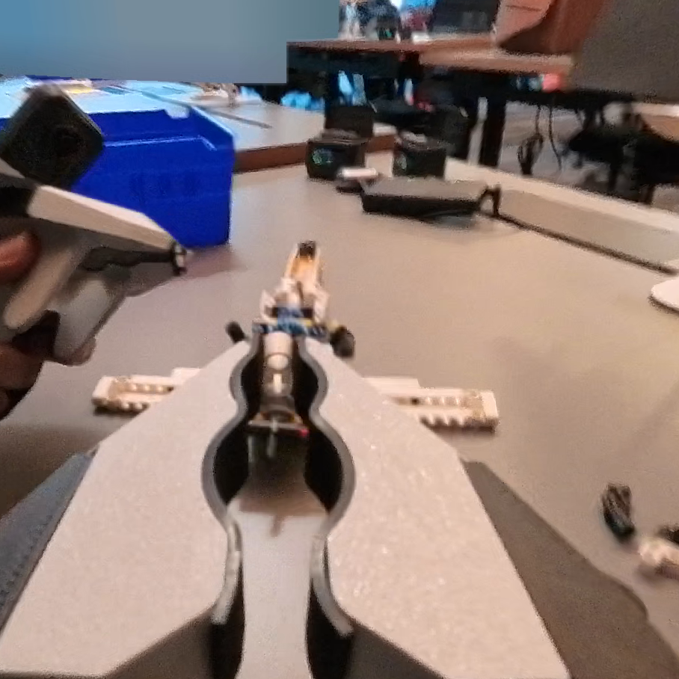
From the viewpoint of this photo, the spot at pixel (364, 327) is 45.4 centimeters away.
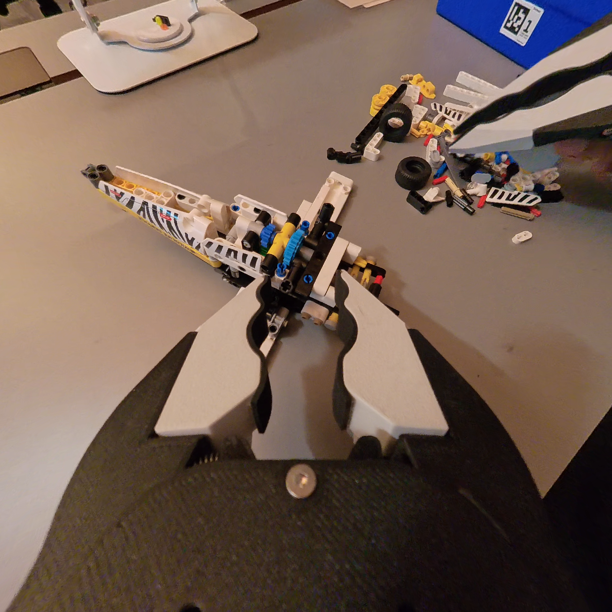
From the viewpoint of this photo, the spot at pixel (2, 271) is 20.3 centimeters away.
